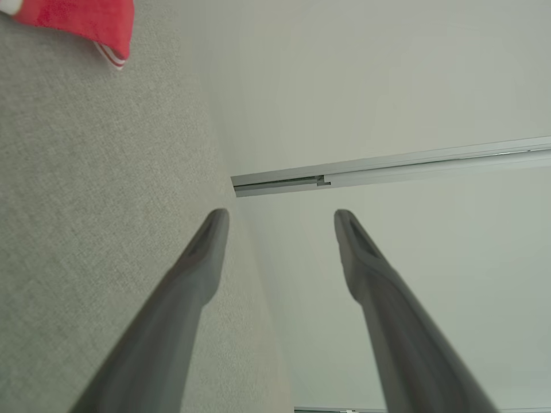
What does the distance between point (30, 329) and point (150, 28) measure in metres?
0.25

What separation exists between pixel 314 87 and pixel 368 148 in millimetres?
189

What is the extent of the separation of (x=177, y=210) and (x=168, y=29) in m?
0.19

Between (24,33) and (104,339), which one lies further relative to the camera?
(104,339)

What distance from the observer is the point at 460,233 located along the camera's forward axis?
72.3 centimetres

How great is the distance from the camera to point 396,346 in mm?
62

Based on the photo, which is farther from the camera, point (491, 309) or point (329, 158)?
point (491, 309)

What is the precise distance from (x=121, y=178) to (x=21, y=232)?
7.2 cm

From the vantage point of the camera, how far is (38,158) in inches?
5.64

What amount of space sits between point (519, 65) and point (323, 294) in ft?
2.48

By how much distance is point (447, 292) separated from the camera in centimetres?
80.7

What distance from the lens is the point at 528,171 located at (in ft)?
2.05

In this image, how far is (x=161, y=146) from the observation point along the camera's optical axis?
9.61 inches

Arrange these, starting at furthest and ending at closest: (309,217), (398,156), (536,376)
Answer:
(536,376) → (309,217) → (398,156)

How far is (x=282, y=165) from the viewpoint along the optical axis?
2.294ft

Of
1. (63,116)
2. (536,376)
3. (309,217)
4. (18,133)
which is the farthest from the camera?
(536,376)

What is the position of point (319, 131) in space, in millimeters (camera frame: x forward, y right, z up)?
(644, 102, 176)

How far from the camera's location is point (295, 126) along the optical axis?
0.65 metres

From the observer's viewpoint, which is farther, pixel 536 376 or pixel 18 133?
pixel 536 376

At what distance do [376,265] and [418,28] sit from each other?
624mm

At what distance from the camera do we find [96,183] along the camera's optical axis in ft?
0.57

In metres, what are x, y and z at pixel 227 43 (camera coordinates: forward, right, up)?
(0.579, -0.101, 0.342)

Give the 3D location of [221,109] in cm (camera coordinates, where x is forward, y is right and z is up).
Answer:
(64.8, -12.3, 22.5)
